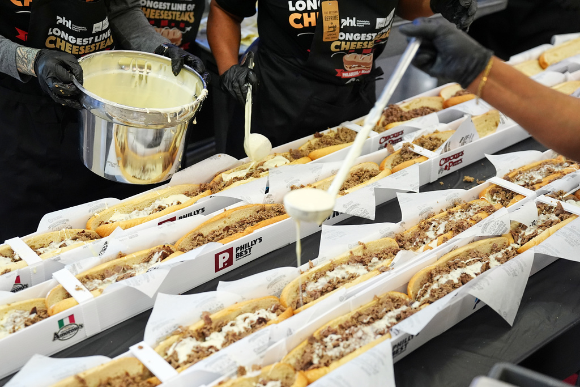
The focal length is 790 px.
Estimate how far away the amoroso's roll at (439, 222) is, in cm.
163.5
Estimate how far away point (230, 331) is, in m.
1.294
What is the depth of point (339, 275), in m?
1.448
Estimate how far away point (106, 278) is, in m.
1.443
